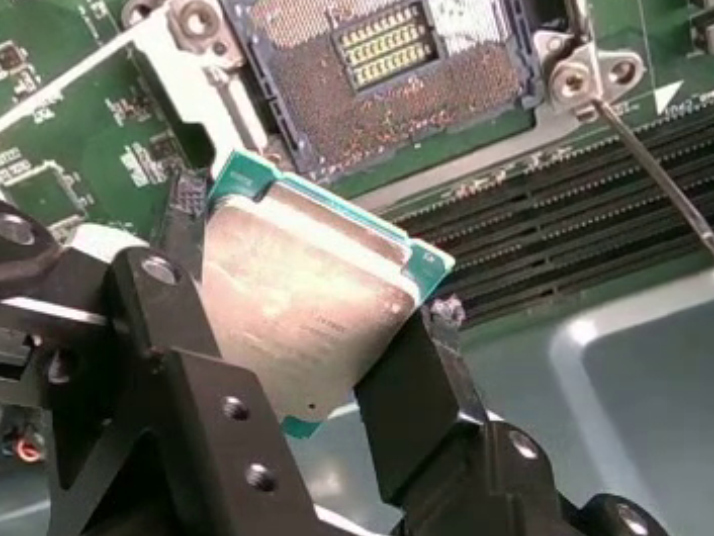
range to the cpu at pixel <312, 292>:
144 millimeters.
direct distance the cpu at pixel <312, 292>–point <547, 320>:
107 millimeters.
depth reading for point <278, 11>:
176 millimeters.
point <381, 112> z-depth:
191 millimeters.
